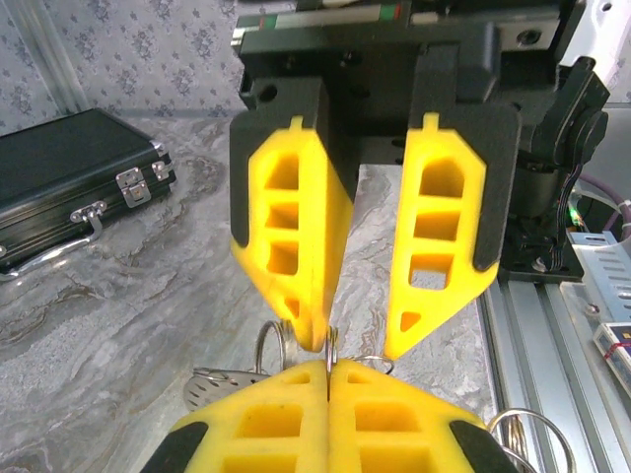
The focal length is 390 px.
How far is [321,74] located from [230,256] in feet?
0.947

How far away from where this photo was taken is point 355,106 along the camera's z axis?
0.407 feet

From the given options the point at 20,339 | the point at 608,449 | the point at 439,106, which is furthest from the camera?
the point at 20,339

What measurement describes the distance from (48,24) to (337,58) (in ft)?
2.701

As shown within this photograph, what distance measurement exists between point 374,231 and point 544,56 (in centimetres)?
29.0

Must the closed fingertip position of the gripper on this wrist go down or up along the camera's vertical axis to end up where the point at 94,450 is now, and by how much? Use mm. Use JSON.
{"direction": "down", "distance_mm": 100}

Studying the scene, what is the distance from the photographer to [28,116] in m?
0.693

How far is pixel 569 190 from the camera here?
333 millimetres

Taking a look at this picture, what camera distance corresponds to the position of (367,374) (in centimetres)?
8.1

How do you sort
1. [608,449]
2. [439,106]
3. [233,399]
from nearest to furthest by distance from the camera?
1. [233,399]
2. [439,106]
3. [608,449]

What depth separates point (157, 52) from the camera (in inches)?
27.04

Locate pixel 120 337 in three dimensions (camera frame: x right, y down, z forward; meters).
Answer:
(-0.161, 0.081, 0.310)

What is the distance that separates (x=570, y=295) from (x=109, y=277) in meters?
0.409

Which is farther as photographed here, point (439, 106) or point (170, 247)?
point (170, 247)

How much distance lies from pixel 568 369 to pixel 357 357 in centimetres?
14.7

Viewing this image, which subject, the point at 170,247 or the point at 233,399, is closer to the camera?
the point at 233,399

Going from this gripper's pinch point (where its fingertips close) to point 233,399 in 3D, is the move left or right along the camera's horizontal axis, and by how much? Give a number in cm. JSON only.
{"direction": "left", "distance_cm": 1.8}

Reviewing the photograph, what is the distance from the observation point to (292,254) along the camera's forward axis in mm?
117

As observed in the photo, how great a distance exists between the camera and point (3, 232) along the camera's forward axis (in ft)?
1.147

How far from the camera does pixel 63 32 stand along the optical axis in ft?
2.266

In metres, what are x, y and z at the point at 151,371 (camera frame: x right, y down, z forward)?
(-0.125, 0.100, 0.284)

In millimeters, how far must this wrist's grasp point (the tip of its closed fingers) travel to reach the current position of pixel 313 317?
20

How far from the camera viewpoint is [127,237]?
41.0 centimetres

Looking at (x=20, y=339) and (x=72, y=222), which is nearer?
(x=20, y=339)

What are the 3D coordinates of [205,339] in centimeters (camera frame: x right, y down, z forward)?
(-9.0, 8.1, 30.4)

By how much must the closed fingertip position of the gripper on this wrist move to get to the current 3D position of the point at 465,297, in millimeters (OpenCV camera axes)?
(35, -20, 3)
